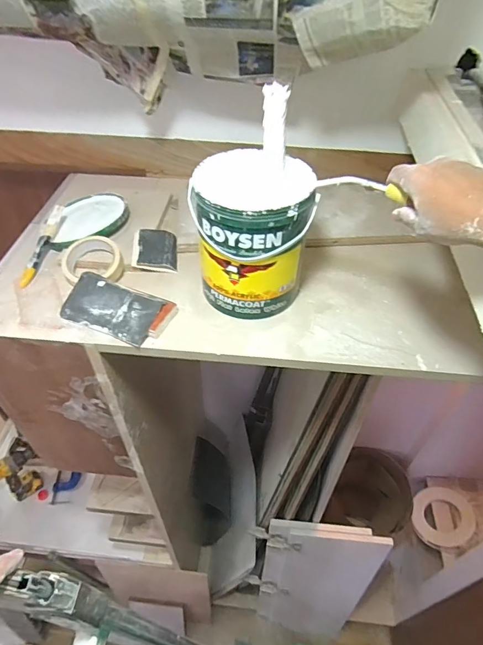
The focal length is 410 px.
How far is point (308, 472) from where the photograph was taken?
3.660 feet

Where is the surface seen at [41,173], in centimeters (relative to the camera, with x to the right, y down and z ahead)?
(-47.1, -35.1, 97.2)

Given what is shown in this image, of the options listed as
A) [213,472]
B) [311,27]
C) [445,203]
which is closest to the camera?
[445,203]

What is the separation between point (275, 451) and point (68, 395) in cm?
92.7

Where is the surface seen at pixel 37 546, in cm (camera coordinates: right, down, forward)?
(-75.4, 82.8, 152.8)

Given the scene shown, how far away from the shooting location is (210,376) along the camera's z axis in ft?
6.589

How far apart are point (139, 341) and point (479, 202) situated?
0.454 metres

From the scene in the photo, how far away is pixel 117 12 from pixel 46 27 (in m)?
0.109

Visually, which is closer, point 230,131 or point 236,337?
point 236,337

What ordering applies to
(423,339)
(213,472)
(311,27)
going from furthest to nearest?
(213,472) → (423,339) → (311,27)

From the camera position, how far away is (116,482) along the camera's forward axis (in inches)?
47.03

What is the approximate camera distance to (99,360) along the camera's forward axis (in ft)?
2.145

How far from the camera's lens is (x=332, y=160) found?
873 millimetres

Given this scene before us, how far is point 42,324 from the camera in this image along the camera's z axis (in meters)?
0.642

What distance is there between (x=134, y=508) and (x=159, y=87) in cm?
102.6

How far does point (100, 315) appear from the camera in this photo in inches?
24.91

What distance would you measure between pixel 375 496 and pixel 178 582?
103.4 cm

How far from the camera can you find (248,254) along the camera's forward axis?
22.06 inches

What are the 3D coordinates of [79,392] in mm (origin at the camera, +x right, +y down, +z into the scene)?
(-283, 122, 722)

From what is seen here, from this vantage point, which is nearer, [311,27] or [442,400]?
[311,27]

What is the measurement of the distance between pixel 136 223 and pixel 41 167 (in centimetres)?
34.2

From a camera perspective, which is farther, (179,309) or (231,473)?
(231,473)

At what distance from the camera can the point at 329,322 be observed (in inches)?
25.80
